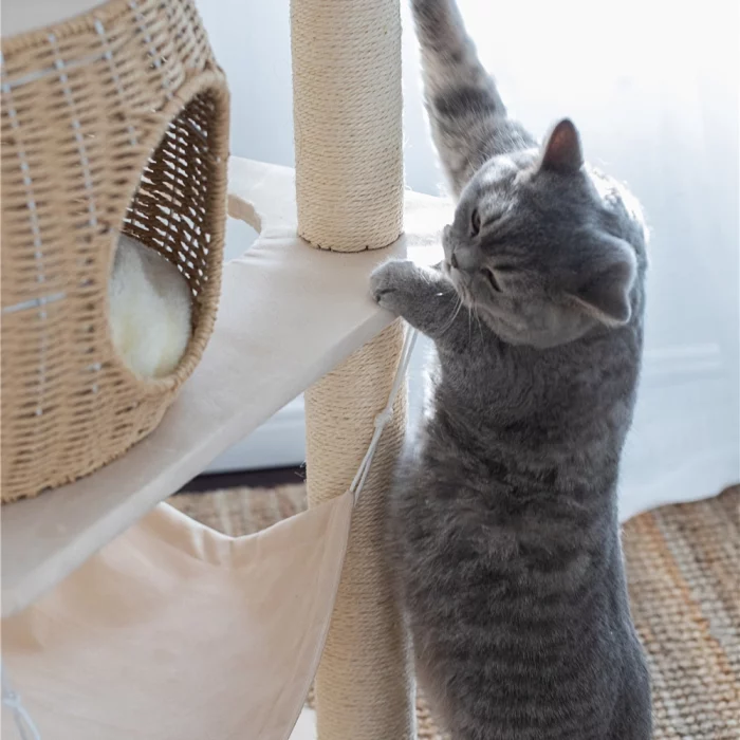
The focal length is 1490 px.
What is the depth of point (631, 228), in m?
1.180
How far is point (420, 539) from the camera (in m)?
1.245
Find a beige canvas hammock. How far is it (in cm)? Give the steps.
Position in the image: (189, 625)
Edges: (5, 723), (405, 374)
Size in pixels = sqrt((405 - 5)^2 + (723 - 374)^2) = 531 px
Real size ≈ 43.0 cm
Distance = focal length * real size / size in pixels = 1490 * 43.0 / 531 = 120.7 cm
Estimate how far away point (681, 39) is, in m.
1.562
